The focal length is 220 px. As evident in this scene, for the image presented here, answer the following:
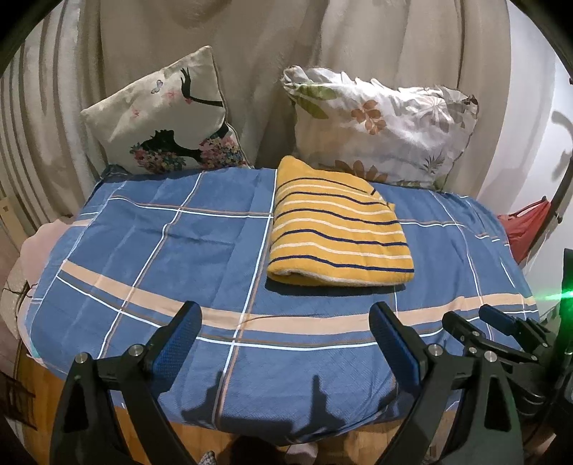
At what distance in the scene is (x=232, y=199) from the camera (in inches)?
16.83

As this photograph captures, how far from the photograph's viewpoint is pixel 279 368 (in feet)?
0.725

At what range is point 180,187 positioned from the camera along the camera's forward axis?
17.62 inches

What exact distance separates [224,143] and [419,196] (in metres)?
0.505

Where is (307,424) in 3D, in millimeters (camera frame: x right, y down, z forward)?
(24, 197, 175)

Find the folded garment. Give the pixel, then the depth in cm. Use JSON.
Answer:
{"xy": [337, 229], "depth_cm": 30.9}

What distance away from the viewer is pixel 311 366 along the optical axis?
223 millimetres

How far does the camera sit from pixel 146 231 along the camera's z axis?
0.352 metres

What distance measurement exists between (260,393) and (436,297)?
0.301 meters

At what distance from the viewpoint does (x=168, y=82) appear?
0.299 metres

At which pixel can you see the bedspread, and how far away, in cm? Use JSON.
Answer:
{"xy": [150, 229], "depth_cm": 35.7}

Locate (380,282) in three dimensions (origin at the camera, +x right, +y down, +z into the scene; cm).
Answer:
(12.9, 5.7, 27.7)

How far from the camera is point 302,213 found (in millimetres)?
313

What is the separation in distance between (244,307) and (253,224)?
155 mm

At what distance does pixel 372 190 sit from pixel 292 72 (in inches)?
11.47

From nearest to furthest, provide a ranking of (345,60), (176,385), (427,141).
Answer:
(176,385) → (345,60) → (427,141)

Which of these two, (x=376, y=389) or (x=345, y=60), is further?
(x=345, y=60)

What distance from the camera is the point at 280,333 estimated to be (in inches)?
9.90

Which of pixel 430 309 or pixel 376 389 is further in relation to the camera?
pixel 430 309

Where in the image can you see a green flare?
[557, 295]
